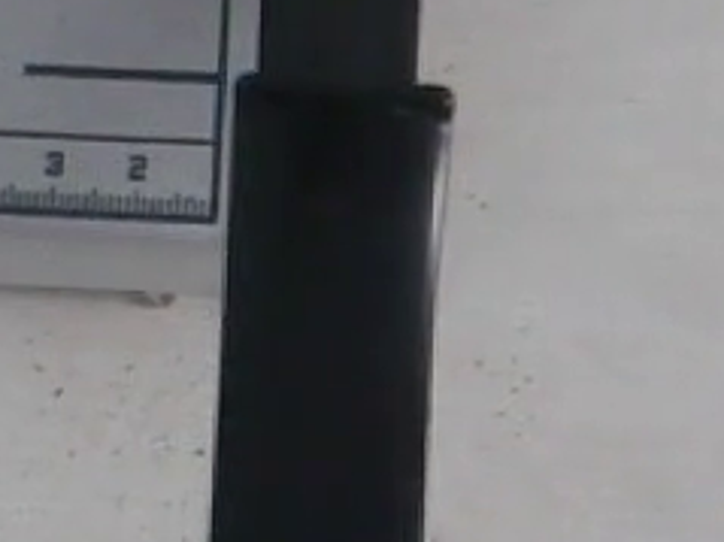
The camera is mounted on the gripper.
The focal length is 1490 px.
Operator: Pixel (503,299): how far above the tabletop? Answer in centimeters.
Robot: roughly 0.0 centimetres
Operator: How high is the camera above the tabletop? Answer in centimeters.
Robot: roughly 20.8 centimetres
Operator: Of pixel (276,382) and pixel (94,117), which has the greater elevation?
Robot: pixel (276,382)
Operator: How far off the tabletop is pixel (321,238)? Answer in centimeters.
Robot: roughly 10.7 centimetres
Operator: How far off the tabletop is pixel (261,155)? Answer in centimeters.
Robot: roughly 10.7 centimetres
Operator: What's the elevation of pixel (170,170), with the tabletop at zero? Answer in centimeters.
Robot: roughly 3.8 centimetres
